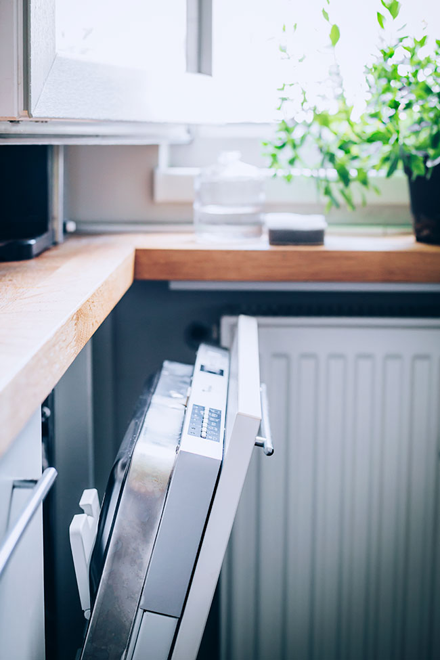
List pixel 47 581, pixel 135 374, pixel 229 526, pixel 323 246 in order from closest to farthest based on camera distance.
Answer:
pixel 229 526 < pixel 47 581 < pixel 323 246 < pixel 135 374

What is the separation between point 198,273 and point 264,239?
185 mm

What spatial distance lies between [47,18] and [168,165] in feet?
2.20

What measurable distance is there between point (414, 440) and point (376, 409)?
0.08m

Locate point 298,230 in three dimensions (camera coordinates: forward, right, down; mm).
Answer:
(1001, 117, -149)

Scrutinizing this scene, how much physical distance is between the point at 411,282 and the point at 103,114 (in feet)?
1.61

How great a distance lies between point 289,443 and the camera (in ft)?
3.52

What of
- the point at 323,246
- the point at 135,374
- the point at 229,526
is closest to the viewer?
the point at 229,526

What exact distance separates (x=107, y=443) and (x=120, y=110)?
0.62 metres

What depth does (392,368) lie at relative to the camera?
1.06 metres

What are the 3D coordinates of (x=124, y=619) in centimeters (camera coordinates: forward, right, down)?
(55, -8, 24)

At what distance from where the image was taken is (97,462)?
1188 millimetres

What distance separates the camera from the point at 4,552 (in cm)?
40

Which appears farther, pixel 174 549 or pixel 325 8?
pixel 325 8

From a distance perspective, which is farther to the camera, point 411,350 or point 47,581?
point 411,350

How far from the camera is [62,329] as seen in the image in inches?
19.7

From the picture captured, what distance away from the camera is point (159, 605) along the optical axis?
55 cm

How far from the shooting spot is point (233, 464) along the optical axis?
518 mm

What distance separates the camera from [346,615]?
1115 millimetres

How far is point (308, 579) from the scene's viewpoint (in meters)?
1.10

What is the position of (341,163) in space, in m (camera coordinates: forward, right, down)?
(1.03, 0.19, -0.26)

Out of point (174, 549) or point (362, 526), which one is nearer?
point (174, 549)

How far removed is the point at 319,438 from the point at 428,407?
182 millimetres
